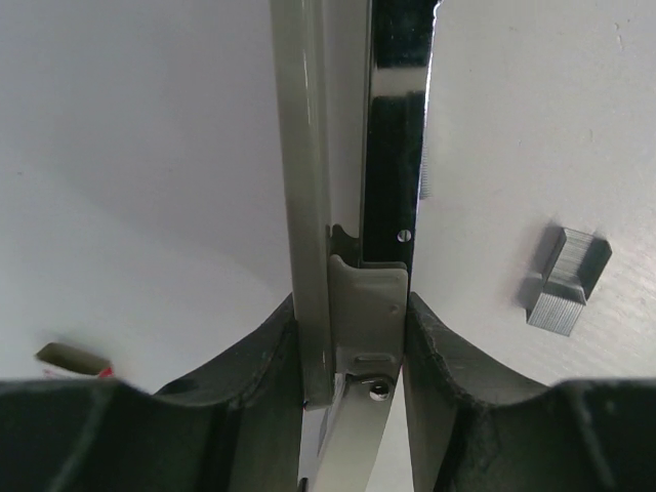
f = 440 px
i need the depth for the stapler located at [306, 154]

9.9 centimetres.

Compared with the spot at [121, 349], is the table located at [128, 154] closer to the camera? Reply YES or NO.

YES.

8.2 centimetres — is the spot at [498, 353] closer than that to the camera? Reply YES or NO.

NO.

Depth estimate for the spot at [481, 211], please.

12.7 centimetres.

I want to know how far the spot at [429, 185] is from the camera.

12.9 centimetres.

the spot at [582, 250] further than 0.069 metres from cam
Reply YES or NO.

YES.

